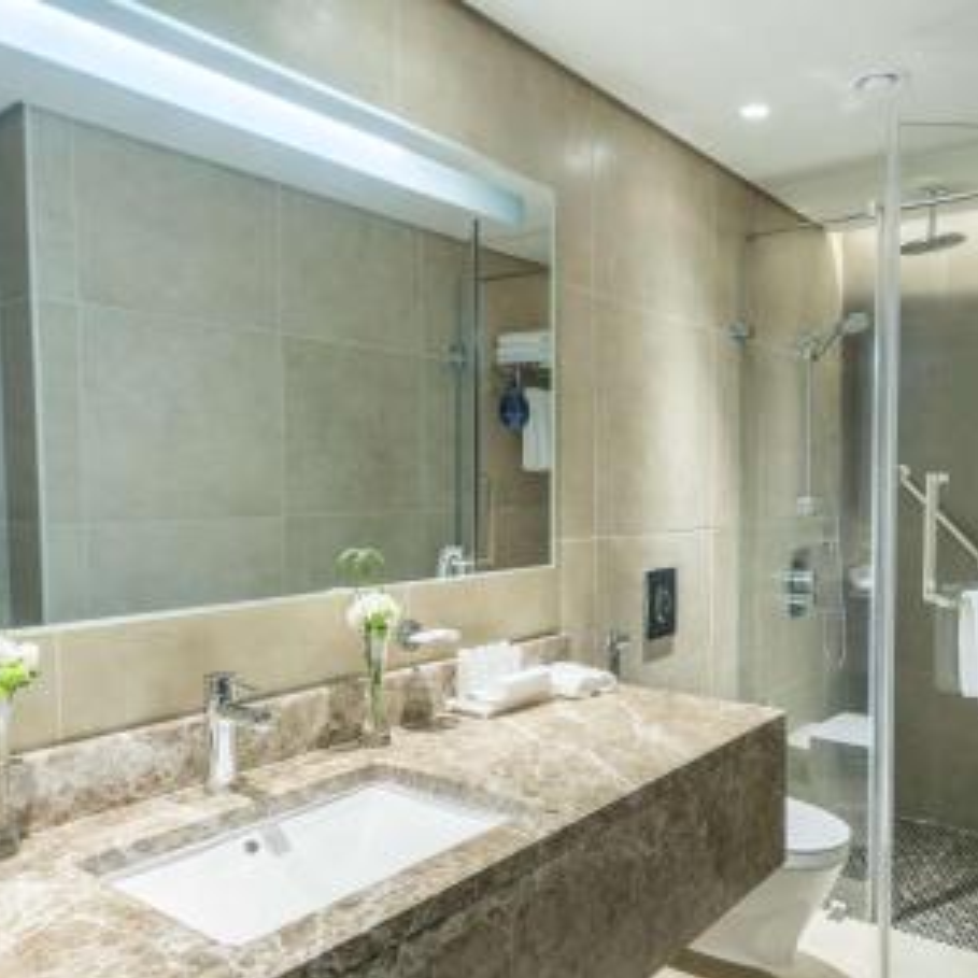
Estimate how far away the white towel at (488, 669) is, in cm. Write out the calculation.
Edge pixels: (455, 674), (523, 660)
True size ≈ 14.5 cm
Apparent size = √((523 − 455)² + (674 − 660)²) = 69 px
Focal length ≈ 920 px
Distance = focal length × true size / apparent size = 920 × 14.5 / 69 = 193.3 cm
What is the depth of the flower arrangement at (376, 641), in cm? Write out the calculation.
Edge pixels: (357, 547), (386, 743)
True size ≈ 35.3 cm
Apparent size = √((386 − 357)² + (743 − 547)²) = 198 px
Distance = focal length × true size / apparent size = 920 × 35.3 / 198 = 164.0 cm
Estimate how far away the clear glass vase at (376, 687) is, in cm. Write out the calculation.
Edge pixels: (376, 628), (375, 746)
True size ≈ 21.1 cm
Apparent size = √((376 − 375)² + (746 − 628)²) = 118 px
Distance = focal length × true size / apparent size = 920 × 21.1 / 118 = 164.5 cm
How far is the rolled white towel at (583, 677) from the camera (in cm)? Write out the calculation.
Edge pixels: (550, 681), (618, 682)
True size ≈ 14.6 cm
Apparent size = √((618 − 550)² + (682 − 681)²) = 68 px
Distance = focal length × true size / apparent size = 920 × 14.6 / 68 = 197.5 cm
